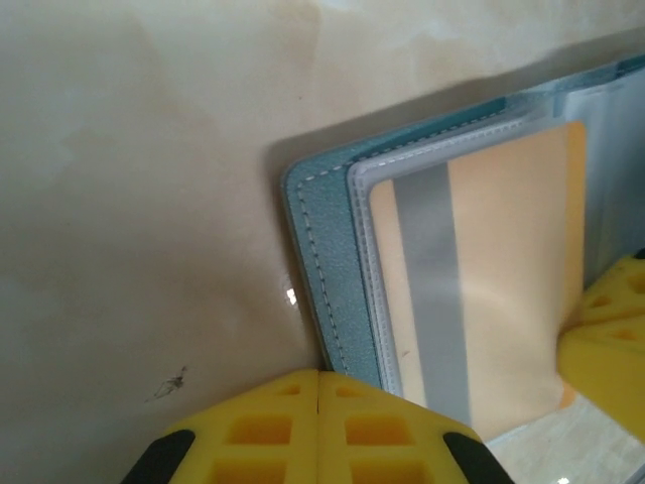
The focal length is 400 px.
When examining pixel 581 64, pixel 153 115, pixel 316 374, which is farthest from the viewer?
pixel 581 64

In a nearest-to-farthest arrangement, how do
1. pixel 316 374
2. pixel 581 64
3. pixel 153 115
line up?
pixel 153 115, pixel 316 374, pixel 581 64

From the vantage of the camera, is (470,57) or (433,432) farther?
(470,57)

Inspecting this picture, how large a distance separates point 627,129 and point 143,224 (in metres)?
0.142

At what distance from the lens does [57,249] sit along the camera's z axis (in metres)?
0.061

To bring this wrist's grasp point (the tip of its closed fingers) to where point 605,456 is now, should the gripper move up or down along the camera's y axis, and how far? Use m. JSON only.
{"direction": "down", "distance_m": 0.073}

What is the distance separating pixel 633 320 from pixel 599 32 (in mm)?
83

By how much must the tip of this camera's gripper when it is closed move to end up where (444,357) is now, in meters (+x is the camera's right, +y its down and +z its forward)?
(0.031, -0.006, 0.004)

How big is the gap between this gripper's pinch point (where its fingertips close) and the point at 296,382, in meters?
0.013

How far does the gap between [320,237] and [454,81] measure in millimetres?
50

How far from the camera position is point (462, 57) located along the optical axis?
92 millimetres

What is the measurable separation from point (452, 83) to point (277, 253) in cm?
5.7

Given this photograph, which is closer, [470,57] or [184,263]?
[184,263]

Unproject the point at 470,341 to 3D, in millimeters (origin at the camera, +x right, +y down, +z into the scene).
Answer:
(39, 24, 100)

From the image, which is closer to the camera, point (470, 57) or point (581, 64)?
point (470, 57)

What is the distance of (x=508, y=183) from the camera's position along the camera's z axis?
9.2 cm

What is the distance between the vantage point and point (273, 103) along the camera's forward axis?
0.237 feet

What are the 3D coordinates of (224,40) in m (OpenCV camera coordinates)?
(-0.015, -0.034, 0.066)

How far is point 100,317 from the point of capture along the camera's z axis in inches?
2.62

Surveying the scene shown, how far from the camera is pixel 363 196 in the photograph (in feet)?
0.254

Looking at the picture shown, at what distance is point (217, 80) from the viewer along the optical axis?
67mm

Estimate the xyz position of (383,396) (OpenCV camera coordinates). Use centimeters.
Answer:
(1.3, 2.9, 7.7)

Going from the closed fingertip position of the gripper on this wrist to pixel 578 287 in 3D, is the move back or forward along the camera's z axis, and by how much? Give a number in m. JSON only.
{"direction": "forward", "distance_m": 0.020}

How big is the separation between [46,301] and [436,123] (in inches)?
3.18

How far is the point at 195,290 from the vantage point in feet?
0.242

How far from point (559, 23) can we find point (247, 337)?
0.374 feet

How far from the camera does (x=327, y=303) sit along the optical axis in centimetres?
8.3
